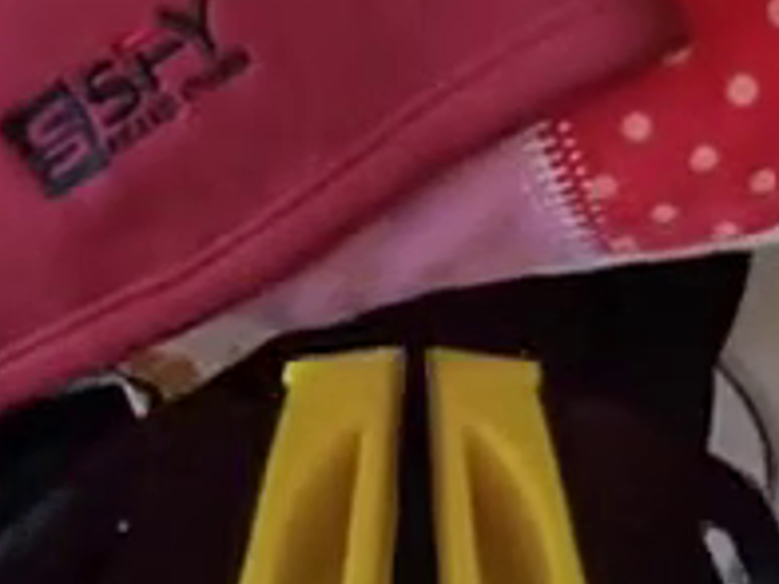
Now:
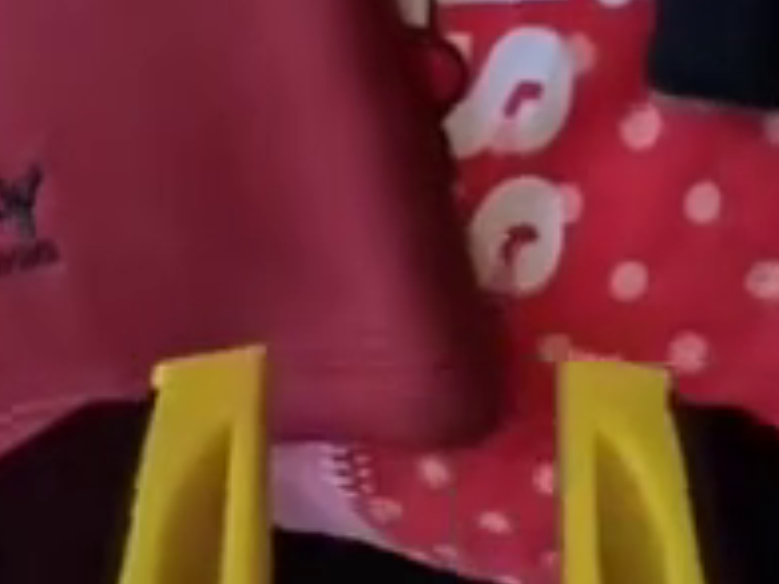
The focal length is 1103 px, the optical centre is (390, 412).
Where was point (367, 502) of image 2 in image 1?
[582, 189]
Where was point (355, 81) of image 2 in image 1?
out of view
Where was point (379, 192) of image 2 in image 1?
out of view
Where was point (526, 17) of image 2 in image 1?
out of view
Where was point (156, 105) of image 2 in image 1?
out of view
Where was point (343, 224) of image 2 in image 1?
out of view
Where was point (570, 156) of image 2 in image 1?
out of view
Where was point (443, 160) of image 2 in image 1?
out of view
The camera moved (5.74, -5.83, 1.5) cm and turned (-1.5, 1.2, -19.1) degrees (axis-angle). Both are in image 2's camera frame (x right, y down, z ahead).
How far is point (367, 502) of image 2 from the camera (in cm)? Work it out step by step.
In image 1: (582, 189)
Lens distortion: small
Corrected for the turn = (582, 189) rotated by (1.5, -1.2, 19.1) degrees = (627, 232)
Shift in y = 232 − 502 = -270 px
Pixels from centre = 232 − 412 = -180 px
Depth = (focal length × move down − pixels from centre × move ahead) ÷ shift = (1103 × (-5.83) − (-180) × 1.5) ÷ (-270) = (-6430.49 − (-270)) ÷ (-270) = -6160.49 ÷ (-270) = 22.8 cm
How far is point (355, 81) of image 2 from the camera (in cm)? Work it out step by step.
In image 1: out of view, so can't triangulate
Estimated depth ≈ 17.8 cm
